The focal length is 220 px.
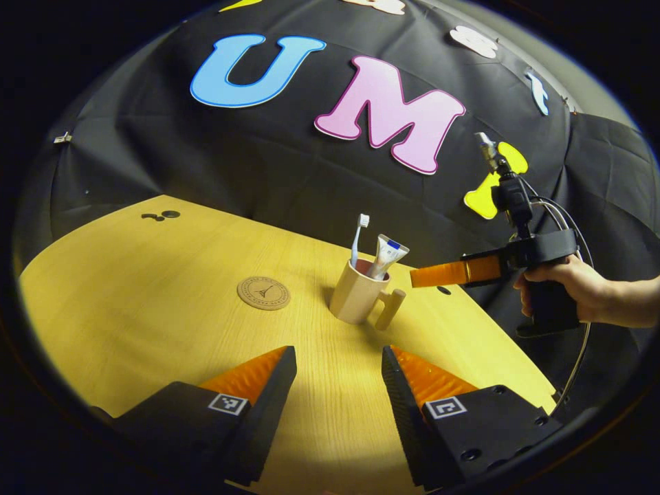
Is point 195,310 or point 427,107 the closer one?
point 195,310

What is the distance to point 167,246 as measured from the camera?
34.1 cm

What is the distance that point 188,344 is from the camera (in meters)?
0.192

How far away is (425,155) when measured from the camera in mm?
502

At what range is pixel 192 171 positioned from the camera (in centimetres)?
49.4

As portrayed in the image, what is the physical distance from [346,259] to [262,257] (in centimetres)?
23.7

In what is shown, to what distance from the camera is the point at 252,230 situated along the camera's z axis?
0.544m

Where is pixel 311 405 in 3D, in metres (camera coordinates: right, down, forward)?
(-0.023, 0.190, 0.177)

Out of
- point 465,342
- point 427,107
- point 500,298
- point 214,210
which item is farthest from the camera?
point 500,298

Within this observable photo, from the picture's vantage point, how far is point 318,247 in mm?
599

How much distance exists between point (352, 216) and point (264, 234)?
245mm

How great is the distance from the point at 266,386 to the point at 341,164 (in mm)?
534

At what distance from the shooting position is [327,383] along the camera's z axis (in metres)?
0.214

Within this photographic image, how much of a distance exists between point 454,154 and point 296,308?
60.3cm

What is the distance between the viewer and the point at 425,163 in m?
0.514

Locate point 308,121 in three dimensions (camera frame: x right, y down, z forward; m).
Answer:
(-0.057, -0.343, 0.447)

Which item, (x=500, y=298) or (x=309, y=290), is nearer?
(x=309, y=290)

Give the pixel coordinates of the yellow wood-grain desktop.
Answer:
(145, 289)
